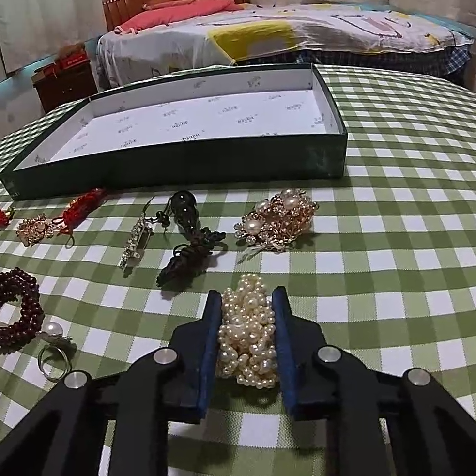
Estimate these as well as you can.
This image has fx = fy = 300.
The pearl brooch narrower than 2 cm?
No
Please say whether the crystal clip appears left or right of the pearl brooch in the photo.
Left
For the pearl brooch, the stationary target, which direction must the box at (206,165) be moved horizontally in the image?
Right
